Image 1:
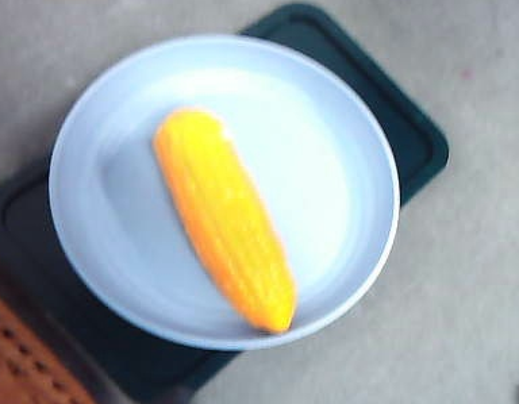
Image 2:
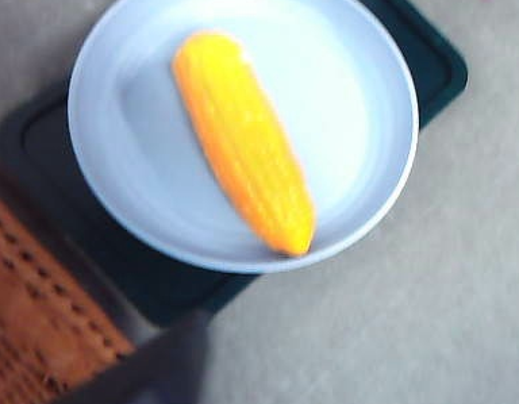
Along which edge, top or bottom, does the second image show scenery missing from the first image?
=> bottom
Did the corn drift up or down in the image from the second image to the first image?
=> down
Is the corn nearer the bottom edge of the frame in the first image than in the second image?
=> yes
